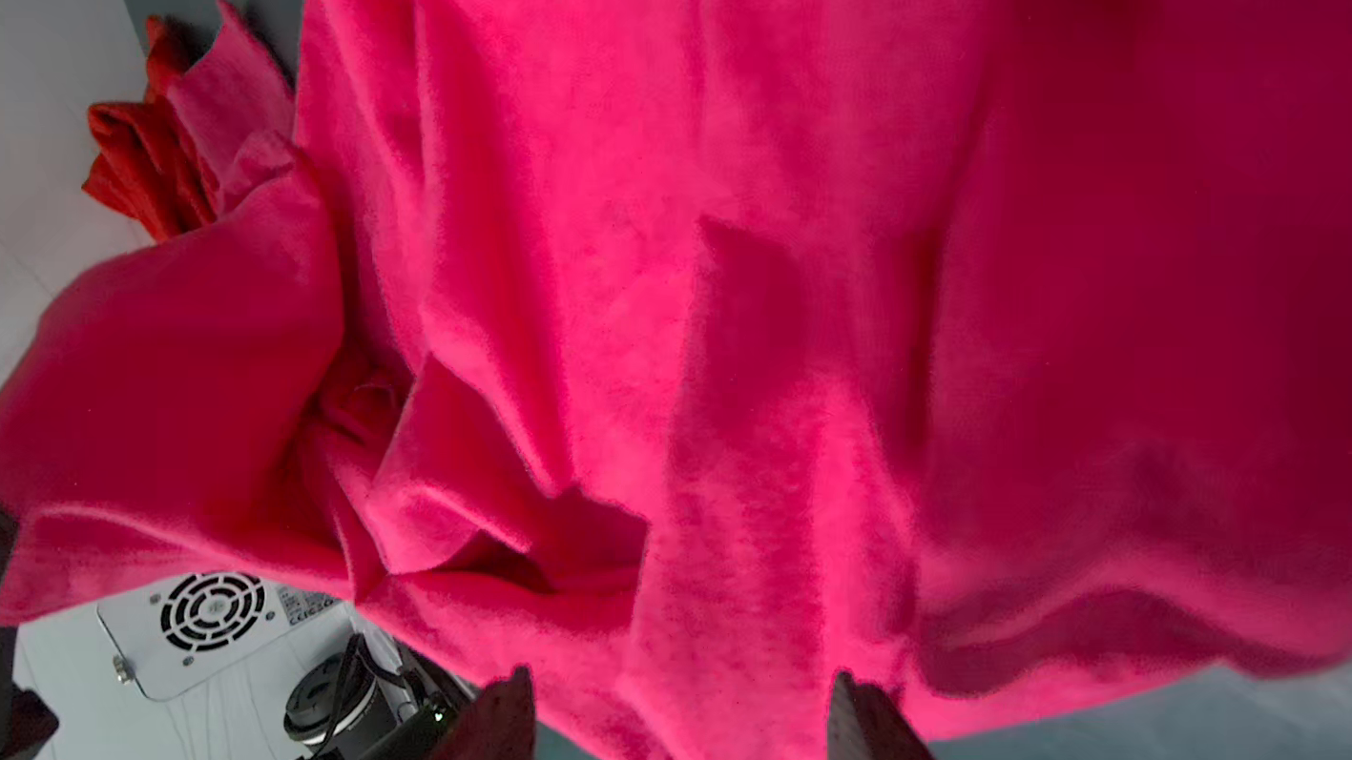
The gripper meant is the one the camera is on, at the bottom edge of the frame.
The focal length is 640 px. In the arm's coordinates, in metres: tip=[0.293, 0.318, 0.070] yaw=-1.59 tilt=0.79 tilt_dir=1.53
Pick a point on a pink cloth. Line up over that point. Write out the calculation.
Pink cloth: pixel (897, 253)
Going straight down, the gripper lands at: (774, 615)
Error right in the image ≈ 0.010 m
Error up in the image ≈ 0.063 m
Image right, in the arm's axes = (cos(yaw), sin(yaw)) = (cos(-1.59), sin(-1.59)) = (-0.019, -1.000)
Image up, in the arm's axes = (-sin(yaw), cos(yaw)) = (1.000, -0.019)
Move = error right * image right + error up * image up = 0.010 * (-0.019, -1.000) + 0.063 * (1.000, -0.019) = (0.063, -0.011) m
Goal = tip + move = (0.293, 0.318) + (0.063, -0.011) = (0.356, 0.307) m
Distance to move = sqrt(0.063^2 + (-0.011)^2) = 0.064 m
Lined up to begin with (within 0.02 m)? 0.064 >= 0.02, so no
